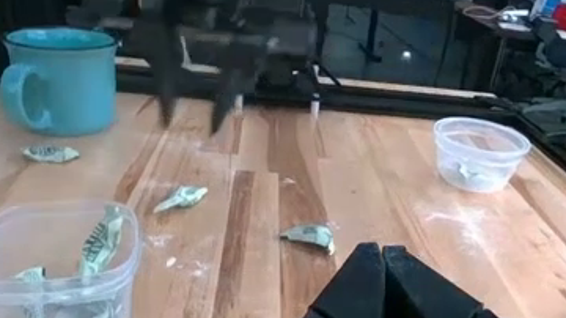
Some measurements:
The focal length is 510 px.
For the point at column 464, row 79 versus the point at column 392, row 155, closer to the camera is the point at column 392, row 155.
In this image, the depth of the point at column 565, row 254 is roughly 434mm.
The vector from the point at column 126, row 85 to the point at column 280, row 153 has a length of 279mm.
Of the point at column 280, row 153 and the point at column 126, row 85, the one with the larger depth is the point at column 126, row 85.
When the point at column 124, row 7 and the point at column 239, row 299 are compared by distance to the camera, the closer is the point at column 239, row 299.
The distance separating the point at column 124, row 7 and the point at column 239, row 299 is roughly 247mm.
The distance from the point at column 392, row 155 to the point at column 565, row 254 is 237mm.
